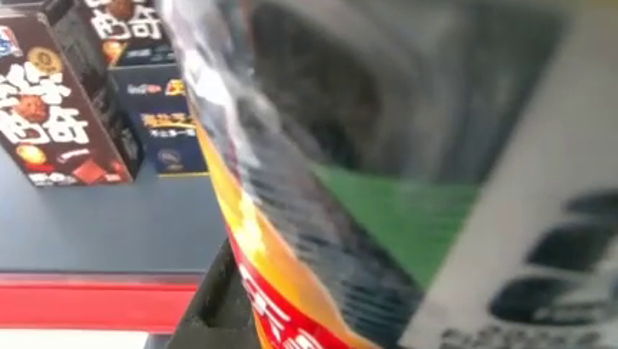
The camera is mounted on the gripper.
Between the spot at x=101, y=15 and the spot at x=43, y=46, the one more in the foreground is the spot at x=43, y=46.
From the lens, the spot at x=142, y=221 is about 0.370 m away.
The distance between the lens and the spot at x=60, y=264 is 0.348 m.
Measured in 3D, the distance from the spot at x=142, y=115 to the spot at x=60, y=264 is 0.124 m.
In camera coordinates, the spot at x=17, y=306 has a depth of 0.345 m.
